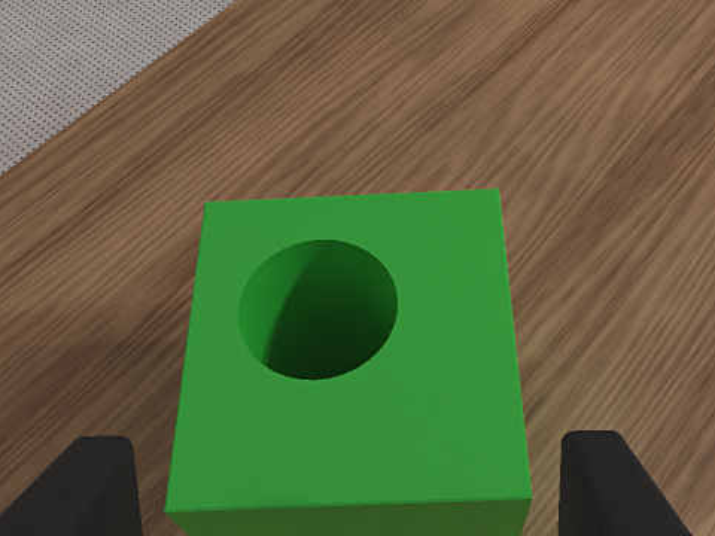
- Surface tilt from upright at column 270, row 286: 0 deg
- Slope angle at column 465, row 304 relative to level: 0 deg
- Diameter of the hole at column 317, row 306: 3.7 cm
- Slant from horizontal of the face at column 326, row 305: 90 deg
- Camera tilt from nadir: 32 deg
